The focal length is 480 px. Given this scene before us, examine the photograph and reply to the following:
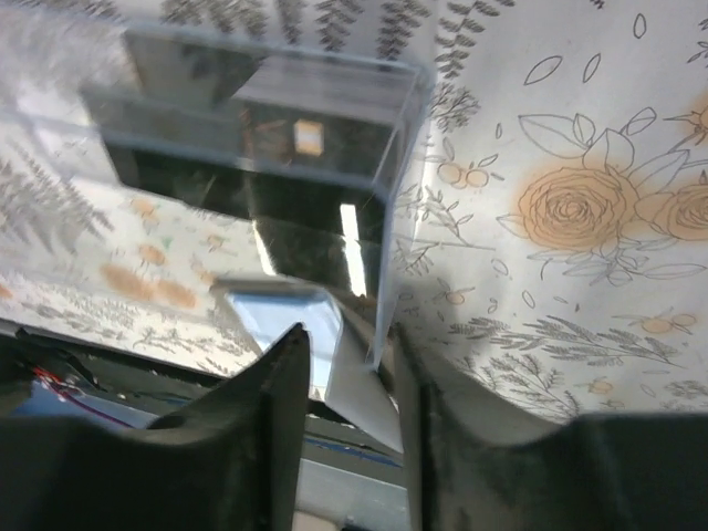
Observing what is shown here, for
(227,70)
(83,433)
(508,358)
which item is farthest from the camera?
(508,358)

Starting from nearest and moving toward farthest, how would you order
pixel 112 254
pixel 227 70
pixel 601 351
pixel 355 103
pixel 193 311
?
pixel 355 103 → pixel 227 70 → pixel 601 351 → pixel 112 254 → pixel 193 311

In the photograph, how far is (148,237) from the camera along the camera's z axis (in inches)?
11.05

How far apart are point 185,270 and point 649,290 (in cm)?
24.8

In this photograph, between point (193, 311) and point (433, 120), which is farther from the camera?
point (193, 311)

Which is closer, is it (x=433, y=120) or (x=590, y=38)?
(x=590, y=38)

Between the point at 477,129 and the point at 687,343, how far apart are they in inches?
5.64

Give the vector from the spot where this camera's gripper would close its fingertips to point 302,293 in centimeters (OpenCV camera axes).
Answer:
(-2.8, -0.4, 11.9)

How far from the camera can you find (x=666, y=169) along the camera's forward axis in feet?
0.513

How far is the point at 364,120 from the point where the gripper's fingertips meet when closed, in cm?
6.6

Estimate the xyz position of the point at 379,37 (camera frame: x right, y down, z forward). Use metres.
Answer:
(0.008, -0.072, 0.152)

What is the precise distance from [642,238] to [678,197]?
21mm

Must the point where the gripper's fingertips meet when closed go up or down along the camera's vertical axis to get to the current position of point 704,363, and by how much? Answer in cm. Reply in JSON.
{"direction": "down", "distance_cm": 2.6}

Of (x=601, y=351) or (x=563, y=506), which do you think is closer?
(x=563, y=506)

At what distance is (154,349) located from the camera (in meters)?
0.412

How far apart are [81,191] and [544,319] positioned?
0.256 meters

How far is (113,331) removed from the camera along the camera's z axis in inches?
16.12

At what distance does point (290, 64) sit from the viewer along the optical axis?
167 millimetres

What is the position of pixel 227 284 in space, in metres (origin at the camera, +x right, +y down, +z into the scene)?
(-0.078, 0.012, 0.295)

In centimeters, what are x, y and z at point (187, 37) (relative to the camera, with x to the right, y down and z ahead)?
(-6.0, -8.2, 17.2)

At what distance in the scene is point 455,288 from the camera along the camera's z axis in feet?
0.765

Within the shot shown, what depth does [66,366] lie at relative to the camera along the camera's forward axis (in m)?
0.506

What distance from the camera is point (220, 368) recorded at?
402mm

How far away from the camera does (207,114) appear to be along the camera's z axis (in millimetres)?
196

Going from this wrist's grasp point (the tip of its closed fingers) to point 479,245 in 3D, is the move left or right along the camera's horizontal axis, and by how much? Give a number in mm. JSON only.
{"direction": "right", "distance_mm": 55}

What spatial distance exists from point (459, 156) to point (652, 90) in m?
0.062

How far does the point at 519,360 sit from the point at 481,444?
0.216m
